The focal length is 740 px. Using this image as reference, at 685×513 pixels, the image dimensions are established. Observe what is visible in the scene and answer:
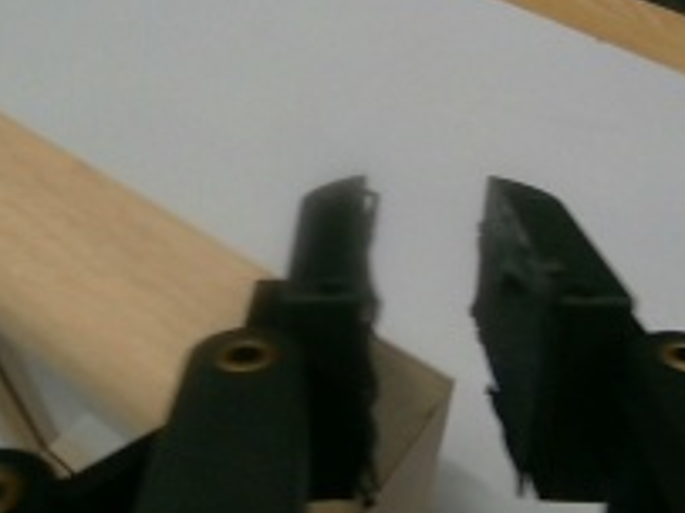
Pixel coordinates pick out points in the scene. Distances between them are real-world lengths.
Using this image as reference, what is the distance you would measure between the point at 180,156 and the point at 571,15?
267mm

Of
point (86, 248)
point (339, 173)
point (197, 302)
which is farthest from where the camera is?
point (339, 173)

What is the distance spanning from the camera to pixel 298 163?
318 mm

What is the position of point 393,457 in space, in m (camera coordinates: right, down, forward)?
(0.007, 0.026, 0.097)

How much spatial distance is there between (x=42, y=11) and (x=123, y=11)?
0.146 feet

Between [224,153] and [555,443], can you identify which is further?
[224,153]

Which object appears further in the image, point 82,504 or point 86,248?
point 86,248

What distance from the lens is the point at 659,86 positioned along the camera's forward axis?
0.359 meters

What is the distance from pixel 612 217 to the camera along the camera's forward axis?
11.72 inches

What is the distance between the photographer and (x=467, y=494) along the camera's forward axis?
22.1cm

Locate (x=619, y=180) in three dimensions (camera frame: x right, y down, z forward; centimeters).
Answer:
(11.9, -3.3, 31.2)

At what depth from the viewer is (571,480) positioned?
0.079 meters

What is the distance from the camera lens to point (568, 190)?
307 mm

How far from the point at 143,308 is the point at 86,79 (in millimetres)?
293

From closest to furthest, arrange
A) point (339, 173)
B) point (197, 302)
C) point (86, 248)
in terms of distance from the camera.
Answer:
point (197, 302)
point (86, 248)
point (339, 173)

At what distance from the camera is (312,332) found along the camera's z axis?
77 millimetres

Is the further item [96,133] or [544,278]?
[96,133]

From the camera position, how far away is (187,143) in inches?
12.85

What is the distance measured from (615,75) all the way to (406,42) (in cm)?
10.9

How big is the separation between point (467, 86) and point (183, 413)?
31.8 centimetres

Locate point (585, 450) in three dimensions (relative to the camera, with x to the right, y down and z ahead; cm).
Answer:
(2.5, 2.0, 7.7)

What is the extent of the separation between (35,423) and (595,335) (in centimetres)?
15.4

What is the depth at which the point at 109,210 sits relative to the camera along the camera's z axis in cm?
11.7
